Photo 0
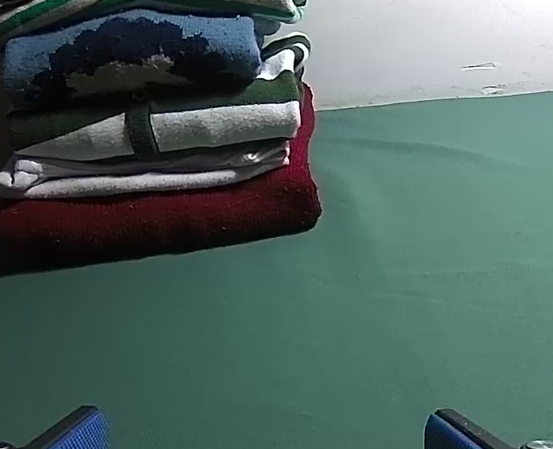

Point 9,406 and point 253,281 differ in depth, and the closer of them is point 9,406.
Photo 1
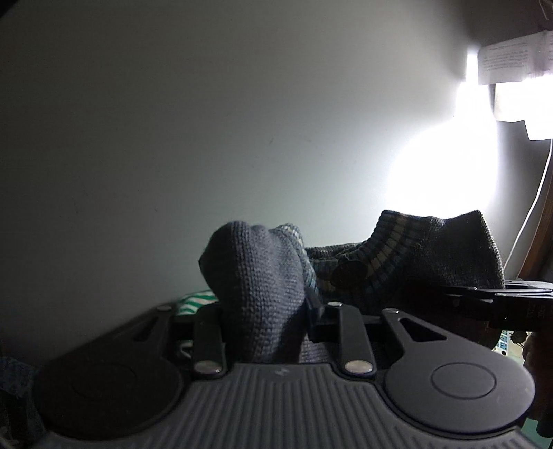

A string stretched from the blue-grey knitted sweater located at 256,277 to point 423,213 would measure 538 mm.
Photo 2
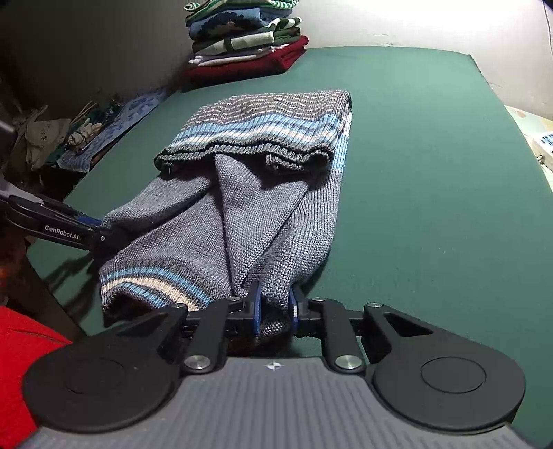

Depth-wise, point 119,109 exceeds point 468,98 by 494 mm.
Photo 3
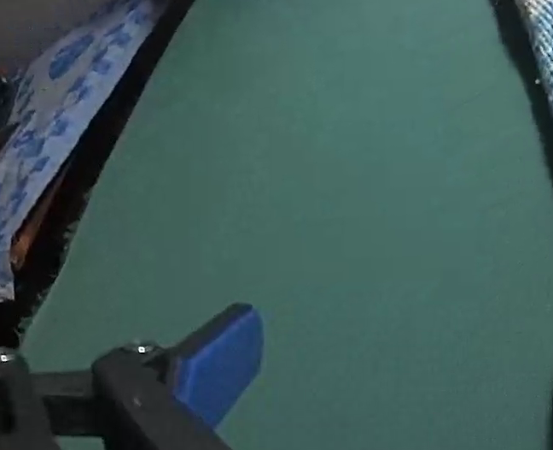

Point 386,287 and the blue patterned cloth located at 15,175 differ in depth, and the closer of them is point 386,287.
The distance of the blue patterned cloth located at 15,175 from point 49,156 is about 45 mm.
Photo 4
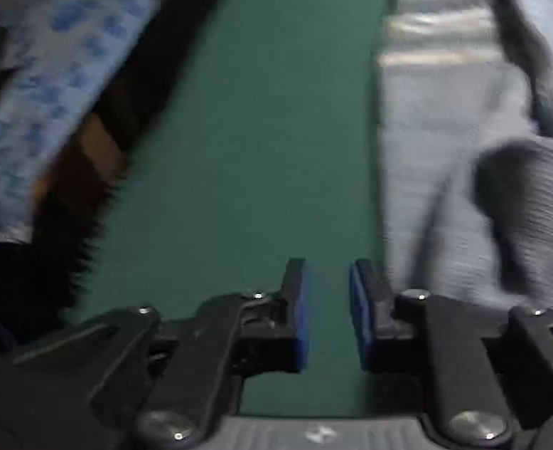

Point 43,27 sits 585 mm from the camera.
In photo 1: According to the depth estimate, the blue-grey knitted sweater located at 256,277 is 94 mm from the camera.
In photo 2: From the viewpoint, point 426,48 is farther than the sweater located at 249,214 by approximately 258 mm.
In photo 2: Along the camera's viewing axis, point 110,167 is 432 mm out.
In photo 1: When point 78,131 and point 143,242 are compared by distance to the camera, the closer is point 78,131.
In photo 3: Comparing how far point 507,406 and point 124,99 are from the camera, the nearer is point 507,406.
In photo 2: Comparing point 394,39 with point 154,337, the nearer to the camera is point 154,337.
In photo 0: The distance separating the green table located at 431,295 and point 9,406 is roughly 279 mm.
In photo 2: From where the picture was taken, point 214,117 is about 305 mm away.
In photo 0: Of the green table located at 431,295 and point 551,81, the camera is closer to the green table located at 431,295.
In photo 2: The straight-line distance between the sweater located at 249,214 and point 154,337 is 161 mm.
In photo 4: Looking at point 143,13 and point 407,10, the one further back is point 143,13.
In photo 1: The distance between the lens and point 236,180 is 384 mm.
